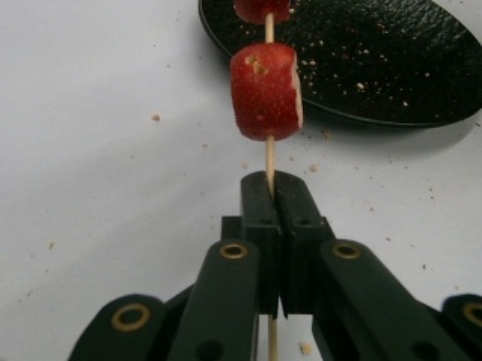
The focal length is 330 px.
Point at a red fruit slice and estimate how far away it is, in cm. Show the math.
Position in the image: (264, 78)
Endpoints: (260, 43), (271, 135)
Apparent size = √((271 − 260)² + (135 − 43)²) = 93 px
Real size ≈ 2.4 cm
Depth = focal length × real size / apparent size = 330 × 2.4 / 93 = 8.5 cm
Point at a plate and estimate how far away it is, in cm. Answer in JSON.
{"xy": [395, 69], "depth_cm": 22.8}
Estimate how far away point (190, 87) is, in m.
0.20
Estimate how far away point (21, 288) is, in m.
0.12
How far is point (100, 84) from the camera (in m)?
0.19
